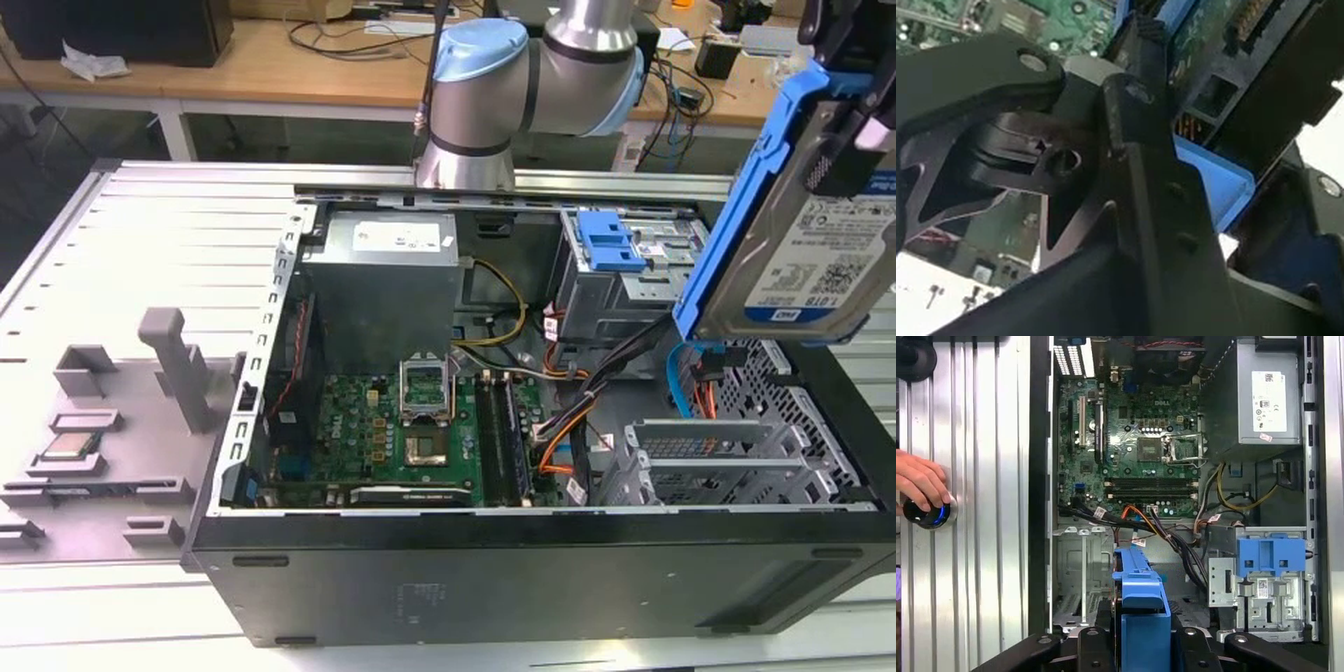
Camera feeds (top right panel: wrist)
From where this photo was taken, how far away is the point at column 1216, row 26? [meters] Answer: ~0.120 m
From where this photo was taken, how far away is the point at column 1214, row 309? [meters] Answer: ~0.074 m
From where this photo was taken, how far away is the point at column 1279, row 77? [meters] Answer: ~0.115 m
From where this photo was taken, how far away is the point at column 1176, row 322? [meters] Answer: ~0.070 m
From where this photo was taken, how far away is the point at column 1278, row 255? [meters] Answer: ~0.117 m
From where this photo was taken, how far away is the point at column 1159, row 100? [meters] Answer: ~0.115 m
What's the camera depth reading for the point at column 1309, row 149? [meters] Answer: ~0.567 m
